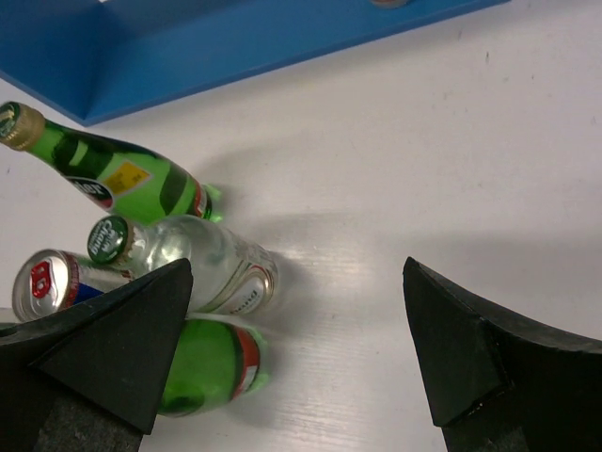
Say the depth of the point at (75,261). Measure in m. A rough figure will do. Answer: roughly 0.25 meters
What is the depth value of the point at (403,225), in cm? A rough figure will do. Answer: roughly 31 centimeters
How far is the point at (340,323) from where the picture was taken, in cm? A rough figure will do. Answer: roughly 30 centimeters
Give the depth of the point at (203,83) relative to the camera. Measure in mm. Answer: roughly 420 millimeters
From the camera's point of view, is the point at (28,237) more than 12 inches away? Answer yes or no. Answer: yes
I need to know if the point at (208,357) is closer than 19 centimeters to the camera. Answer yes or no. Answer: no
